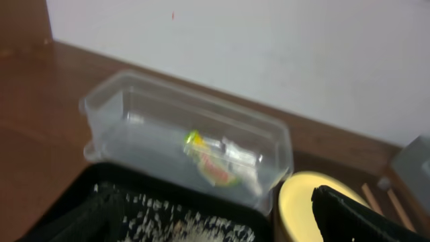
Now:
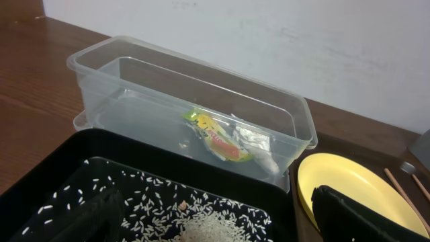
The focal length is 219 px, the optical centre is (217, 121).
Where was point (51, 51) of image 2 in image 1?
[60, 78]
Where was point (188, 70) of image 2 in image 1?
[183, 101]
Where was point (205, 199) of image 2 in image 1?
[197, 220]
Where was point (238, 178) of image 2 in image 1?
[225, 202]
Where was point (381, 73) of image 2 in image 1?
[364, 93]
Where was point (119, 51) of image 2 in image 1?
[122, 84]
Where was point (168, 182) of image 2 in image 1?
[166, 205]
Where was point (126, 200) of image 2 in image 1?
[129, 224]
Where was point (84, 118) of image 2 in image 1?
[93, 148]
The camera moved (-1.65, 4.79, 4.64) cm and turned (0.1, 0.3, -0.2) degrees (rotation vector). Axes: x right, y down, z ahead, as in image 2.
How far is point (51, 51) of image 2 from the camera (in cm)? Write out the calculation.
Same point in image 1: (60, 78)
Lens distortion: small
Corrected for the turn = (60, 78) rotated by (-0.1, -0.3, 0.2) degrees = (58, 78)
Disparity in y = 78 - 51 = 27 px
Pixels from centre = 78 - 121 = -43 px
Depth = (focal length × move down - pixels from centre × move ahead) / disparity = (219 × 4.79 - (-43) × 4.64) / 27 = (1049.01 - (-199.52)) / 27 = 1248.53 / 27 = 46.2 cm
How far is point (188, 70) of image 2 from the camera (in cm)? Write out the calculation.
Same point in image 1: (183, 101)
Lens distortion: small
Corrected for the turn = (183, 101) rotated by (-0.1, -0.3, 0.2) degrees = (182, 101)
Disparity in y = 101 - 70 = 31 px
Pixels from centre = 101 - 121 = -20 px
Depth = (focal length × move down - pixels from centre × move ahead) / disparity = (219 × 4.79 - (-20) × 4.64) / 31 = (1049.01 - (-92.8)) / 31 = 1141.81 / 31 = 36.8 cm
